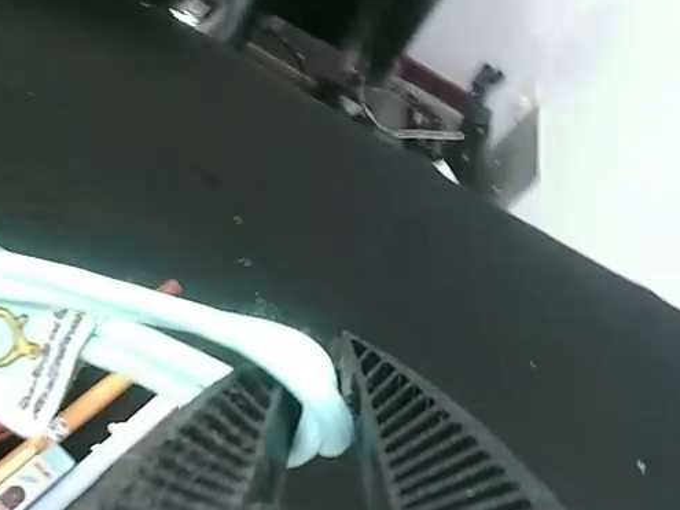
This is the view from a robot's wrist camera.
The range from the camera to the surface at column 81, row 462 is 32.8 centimetres.
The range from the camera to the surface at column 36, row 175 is 41.6 centimetres.
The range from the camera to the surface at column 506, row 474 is 9.1 centimetres.
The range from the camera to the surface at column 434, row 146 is 219.7 centimetres.
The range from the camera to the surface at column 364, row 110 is 220.0 centimetres.
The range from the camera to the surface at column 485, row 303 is 50.8 centimetres.
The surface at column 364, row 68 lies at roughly 235.7 centimetres from the camera.
